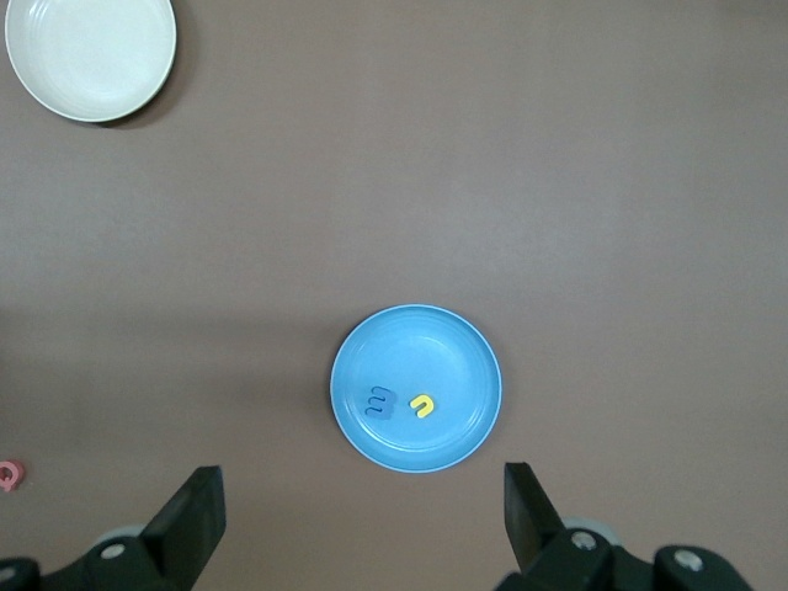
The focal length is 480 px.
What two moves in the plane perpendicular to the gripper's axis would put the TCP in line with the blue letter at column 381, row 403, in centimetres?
left by 0.4, down by 11.1
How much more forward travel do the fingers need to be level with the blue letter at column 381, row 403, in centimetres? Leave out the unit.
39.1
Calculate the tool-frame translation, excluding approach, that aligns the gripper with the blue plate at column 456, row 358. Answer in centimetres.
right by 8.4, down by 5.8
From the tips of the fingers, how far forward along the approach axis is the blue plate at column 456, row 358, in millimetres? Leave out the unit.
392
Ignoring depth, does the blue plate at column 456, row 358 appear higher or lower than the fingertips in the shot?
higher
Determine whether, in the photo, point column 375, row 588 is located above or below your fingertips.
below
